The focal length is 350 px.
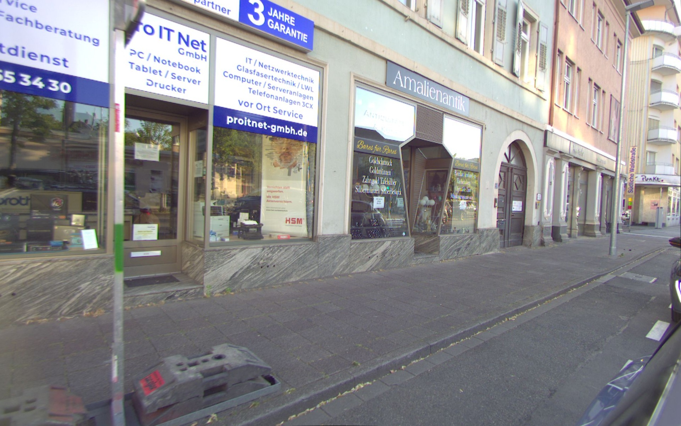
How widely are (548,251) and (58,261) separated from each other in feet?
37.5

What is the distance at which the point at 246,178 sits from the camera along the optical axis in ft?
22.9

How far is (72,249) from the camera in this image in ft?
12.2

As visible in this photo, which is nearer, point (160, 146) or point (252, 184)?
point (160, 146)

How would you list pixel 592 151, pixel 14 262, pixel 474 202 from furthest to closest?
pixel 592 151 > pixel 474 202 > pixel 14 262

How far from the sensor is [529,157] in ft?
38.0

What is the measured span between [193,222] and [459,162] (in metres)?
6.15

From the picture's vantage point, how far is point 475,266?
7.36 m

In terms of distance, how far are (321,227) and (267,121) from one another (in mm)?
1803

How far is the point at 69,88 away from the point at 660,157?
44.4 metres

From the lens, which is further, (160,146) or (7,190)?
(7,190)

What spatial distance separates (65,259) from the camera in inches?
139

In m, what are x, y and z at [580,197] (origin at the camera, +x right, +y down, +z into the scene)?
(10.51, -0.46, 15.13)

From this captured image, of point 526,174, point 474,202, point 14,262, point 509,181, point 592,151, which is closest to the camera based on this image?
point 14,262

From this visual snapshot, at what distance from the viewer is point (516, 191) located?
443 inches

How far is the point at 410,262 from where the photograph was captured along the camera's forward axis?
7253mm

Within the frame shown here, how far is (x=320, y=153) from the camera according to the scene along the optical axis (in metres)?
5.65

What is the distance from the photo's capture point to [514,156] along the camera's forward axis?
12.2m

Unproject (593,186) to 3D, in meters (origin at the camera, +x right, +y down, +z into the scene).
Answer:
(12.06, -1.02, 16.51)

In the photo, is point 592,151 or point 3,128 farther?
point 592,151

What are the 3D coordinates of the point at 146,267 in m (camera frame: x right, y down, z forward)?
(-2.60, 0.77, 4.83)

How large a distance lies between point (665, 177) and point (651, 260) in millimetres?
27918

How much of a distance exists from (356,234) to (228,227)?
2.28 metres
